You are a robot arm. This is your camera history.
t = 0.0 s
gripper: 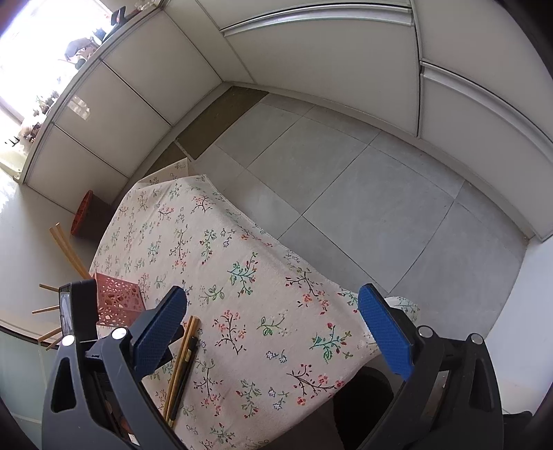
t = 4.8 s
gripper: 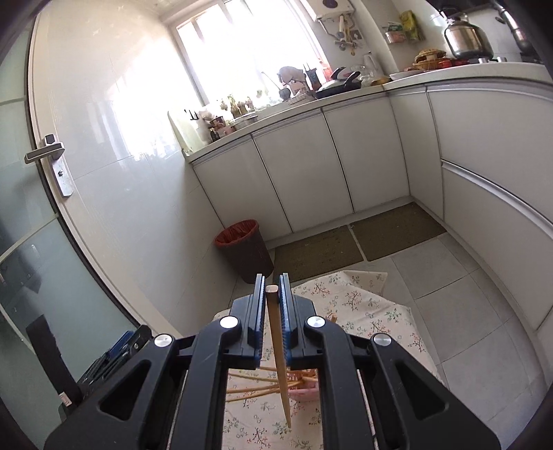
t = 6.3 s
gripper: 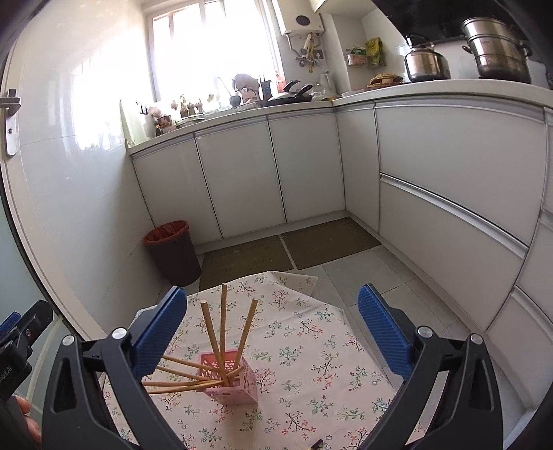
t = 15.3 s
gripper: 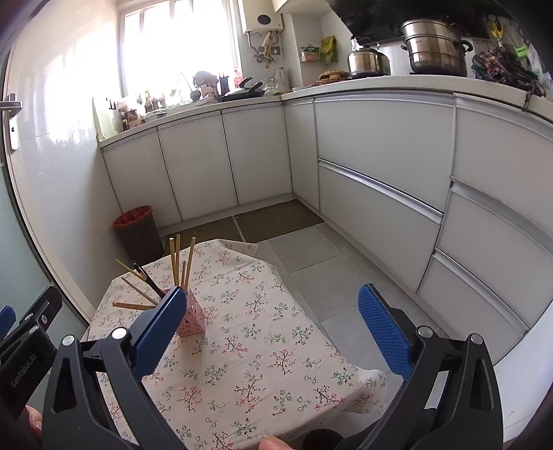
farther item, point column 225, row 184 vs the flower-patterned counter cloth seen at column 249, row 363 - Point column 225, row 184
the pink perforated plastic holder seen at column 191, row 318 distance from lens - 0.405 meters
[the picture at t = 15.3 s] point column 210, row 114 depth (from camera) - 1.108 meters
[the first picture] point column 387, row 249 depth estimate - 0.434 meters
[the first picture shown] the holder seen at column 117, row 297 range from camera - 0.281 meters
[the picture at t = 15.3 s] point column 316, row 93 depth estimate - 0.818 meters
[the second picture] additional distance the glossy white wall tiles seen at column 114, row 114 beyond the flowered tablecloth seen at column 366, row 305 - 0.123 meters
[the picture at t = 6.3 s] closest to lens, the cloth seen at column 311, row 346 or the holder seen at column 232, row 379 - The holder
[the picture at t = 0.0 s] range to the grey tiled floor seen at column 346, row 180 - 0.544 meters
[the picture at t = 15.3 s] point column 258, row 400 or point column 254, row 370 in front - Point column 258, row 400
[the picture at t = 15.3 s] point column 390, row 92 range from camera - 0.475 meters
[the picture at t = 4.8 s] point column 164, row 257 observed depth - 0.766 meters
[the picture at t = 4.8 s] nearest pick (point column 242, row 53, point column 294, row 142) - Point column 294, row 142
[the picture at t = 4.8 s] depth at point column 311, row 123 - 1.014 meters
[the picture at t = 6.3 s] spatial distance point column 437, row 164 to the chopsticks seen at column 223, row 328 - 0.734 meters
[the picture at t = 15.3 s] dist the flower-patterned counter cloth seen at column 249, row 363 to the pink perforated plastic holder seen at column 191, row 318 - 0.155 meters
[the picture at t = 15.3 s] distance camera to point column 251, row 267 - 0.623 meters
